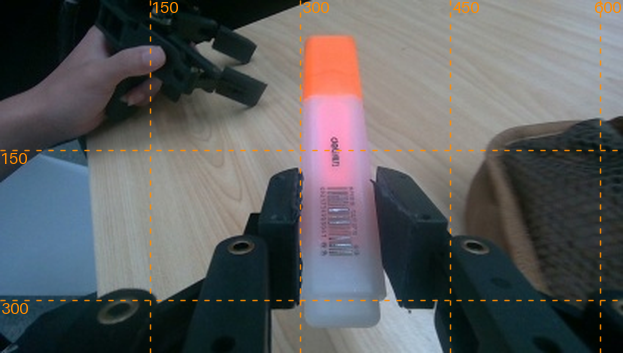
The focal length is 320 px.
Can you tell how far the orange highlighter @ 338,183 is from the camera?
About 9.3 cm.
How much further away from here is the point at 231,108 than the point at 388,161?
About 7.1 cm.
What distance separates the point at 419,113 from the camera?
About 25.1 cm.
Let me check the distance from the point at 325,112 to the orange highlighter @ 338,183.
About 3.2 cm.
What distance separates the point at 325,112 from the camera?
About 11.4 cm.
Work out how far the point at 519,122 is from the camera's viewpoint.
About 22.9 cm.
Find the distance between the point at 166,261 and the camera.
About 19.9 cm.
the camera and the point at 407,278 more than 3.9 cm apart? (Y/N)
Y.
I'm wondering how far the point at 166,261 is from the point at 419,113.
About 20.9 cm.
